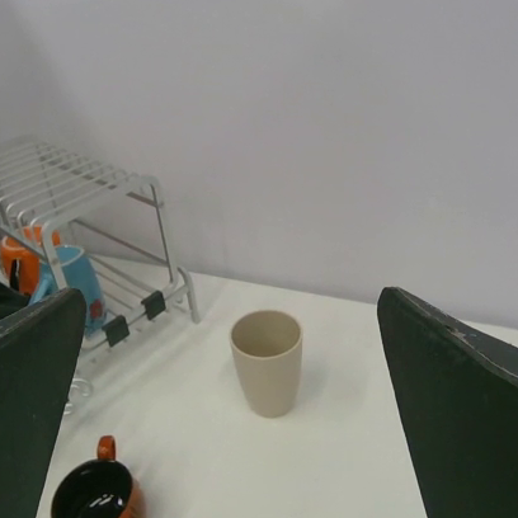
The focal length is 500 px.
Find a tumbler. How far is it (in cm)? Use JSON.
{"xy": [265, 362], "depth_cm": 50.3}
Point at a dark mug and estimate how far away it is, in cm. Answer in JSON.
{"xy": [90, 500], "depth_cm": 46.5}
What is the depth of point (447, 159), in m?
0.58
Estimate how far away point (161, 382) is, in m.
0.62
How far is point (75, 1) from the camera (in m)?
0.68
